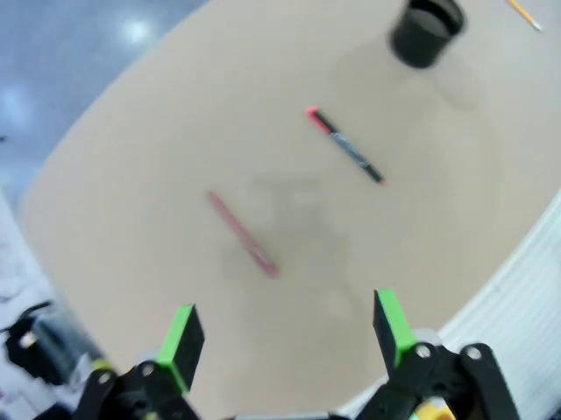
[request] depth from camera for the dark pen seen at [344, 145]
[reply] 0.405 metres.
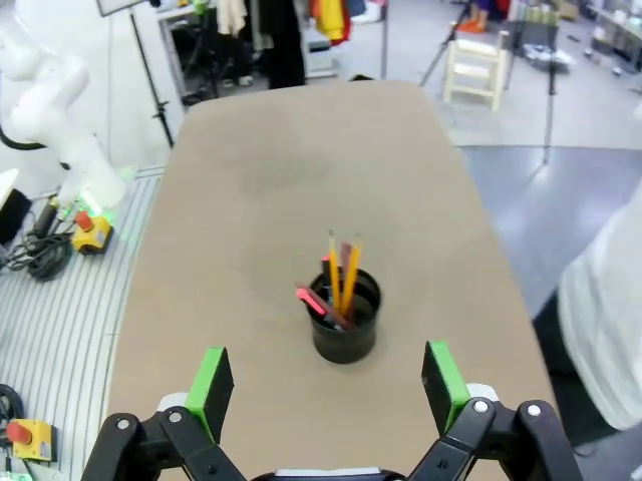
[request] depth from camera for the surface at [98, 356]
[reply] 0.606 metres.
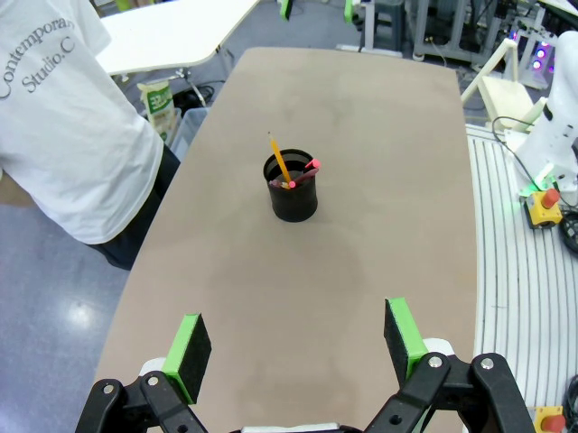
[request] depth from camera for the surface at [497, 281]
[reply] 0.611 metres.
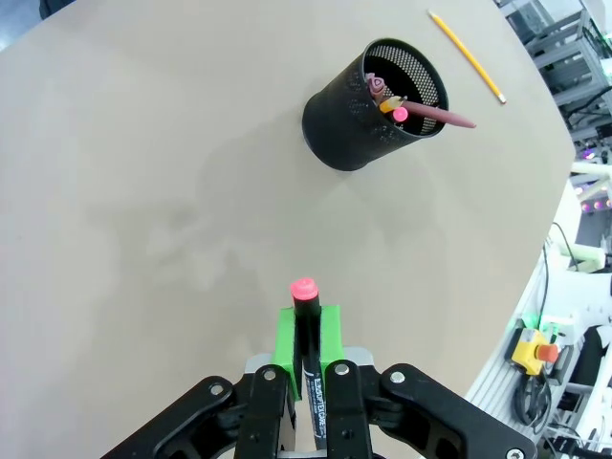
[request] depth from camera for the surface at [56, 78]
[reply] 0.214 metres.
